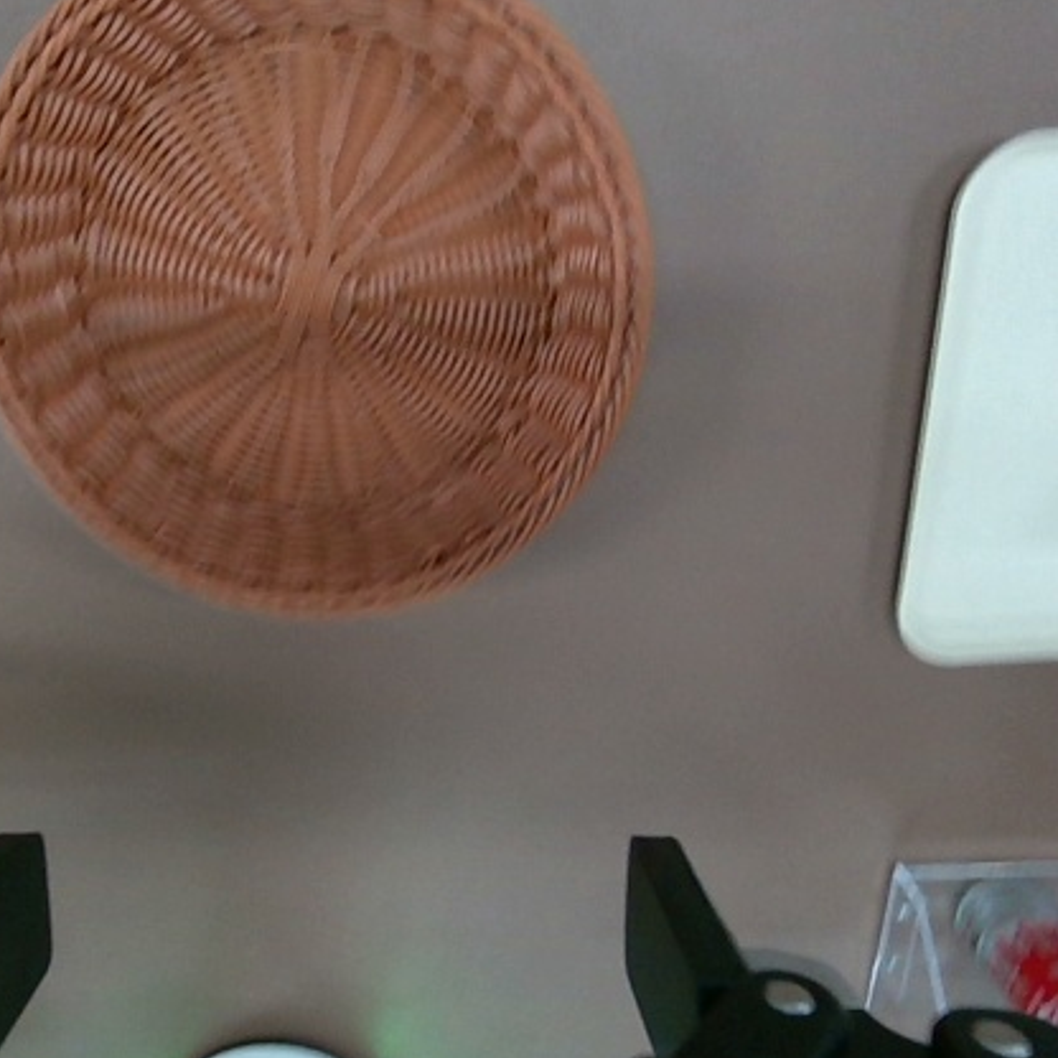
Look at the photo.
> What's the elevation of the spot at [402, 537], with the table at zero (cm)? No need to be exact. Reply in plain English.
It's 3 centimeters up.
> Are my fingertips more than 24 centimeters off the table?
yes
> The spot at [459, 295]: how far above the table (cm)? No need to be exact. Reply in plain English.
Its height is 2 centimeters.
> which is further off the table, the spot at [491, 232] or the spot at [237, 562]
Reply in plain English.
It's the spot at [237, 562].
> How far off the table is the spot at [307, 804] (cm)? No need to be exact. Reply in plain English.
It's 0 centimeters up.
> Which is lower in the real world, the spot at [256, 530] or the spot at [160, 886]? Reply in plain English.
The spot at [160, 886] is lower.
